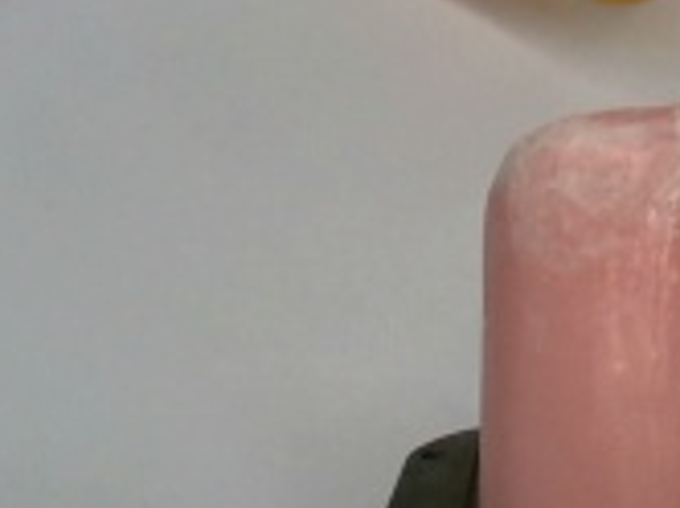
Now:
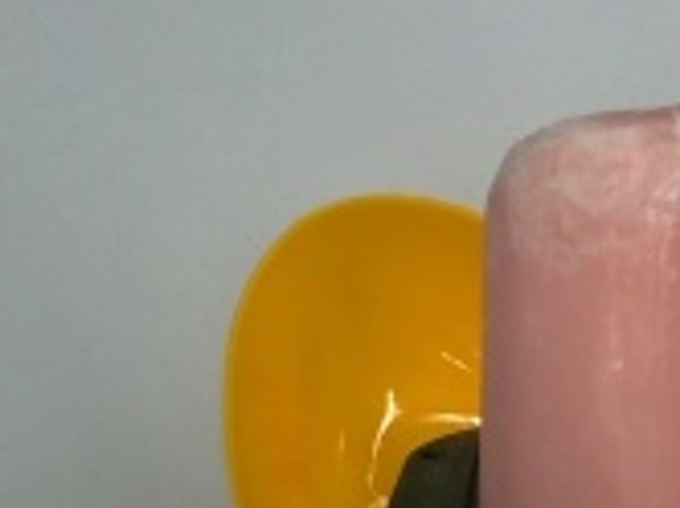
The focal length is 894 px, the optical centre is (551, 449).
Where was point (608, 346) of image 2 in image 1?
moved
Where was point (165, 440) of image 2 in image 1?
out of view
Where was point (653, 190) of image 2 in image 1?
moved
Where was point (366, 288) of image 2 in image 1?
out of view
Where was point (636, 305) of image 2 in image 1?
moved
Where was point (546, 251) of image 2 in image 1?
moved
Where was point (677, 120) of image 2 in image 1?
moved
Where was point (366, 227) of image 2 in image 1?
out of view
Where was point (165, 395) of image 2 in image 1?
out of view
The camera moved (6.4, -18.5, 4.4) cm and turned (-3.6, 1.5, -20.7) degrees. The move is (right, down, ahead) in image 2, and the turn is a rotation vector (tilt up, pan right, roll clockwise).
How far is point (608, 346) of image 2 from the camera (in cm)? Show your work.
Match in image 1: it moved, so can't triangulate
Depth by eye ≈ 7.4 cm
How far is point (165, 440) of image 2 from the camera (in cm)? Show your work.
Match in image 1: out of view, so can't triangulate
Depth by eye ≈ 19.6 cm
